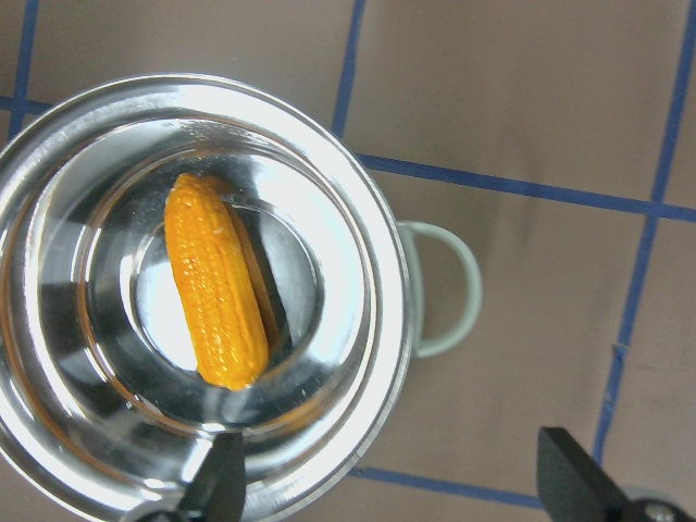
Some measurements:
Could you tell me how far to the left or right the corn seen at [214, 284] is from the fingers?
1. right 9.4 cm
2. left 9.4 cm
2.
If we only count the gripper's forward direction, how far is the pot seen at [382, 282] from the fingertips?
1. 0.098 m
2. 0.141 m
1.
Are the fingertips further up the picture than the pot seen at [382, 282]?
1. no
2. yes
1.
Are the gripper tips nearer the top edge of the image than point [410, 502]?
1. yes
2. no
1.
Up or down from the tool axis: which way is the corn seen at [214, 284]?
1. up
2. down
1.
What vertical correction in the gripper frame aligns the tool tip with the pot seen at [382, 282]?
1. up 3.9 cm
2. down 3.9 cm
1.
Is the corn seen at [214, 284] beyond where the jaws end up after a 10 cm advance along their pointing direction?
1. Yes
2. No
1.
